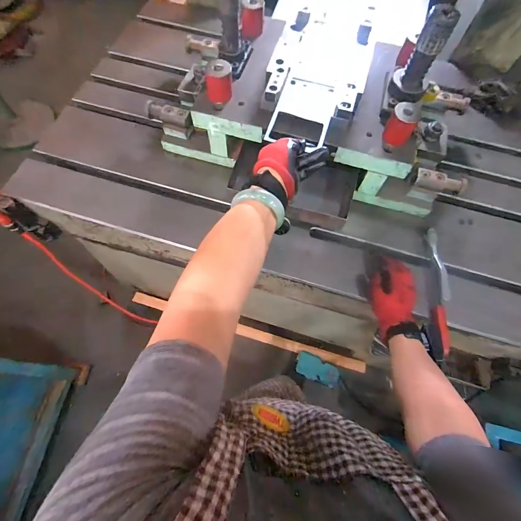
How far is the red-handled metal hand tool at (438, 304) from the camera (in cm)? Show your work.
Edge pixels: (435, 230), (436, 362)
True size across the line of sight: about 26.8 cm
Apparent size = sqrt((436 - 435)^2 + (362 - 230)^2) = 132 px
Focal length: about 300 px
Depth = focal length * true size / apparent size = 300 * 26.8 / 132 = 60.9 cm
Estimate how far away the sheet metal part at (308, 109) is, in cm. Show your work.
Edge pixels: (293, 77), (271, 142)
True size across the line of sight: about 12.1 cm
Apparent size = sqrt((293 - 271)^2 + (142 - 77)^2) = 69 px
Depth = focal length * true size / apparent size = 300 * 12.1 / 69 = 52.6 cm
